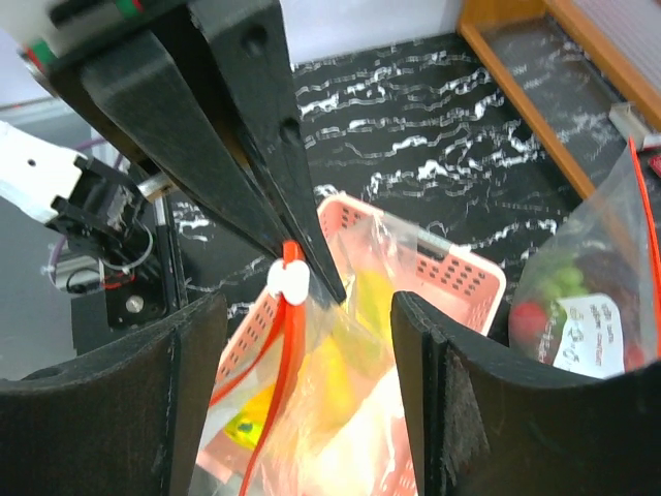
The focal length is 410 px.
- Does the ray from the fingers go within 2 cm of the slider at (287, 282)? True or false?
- True
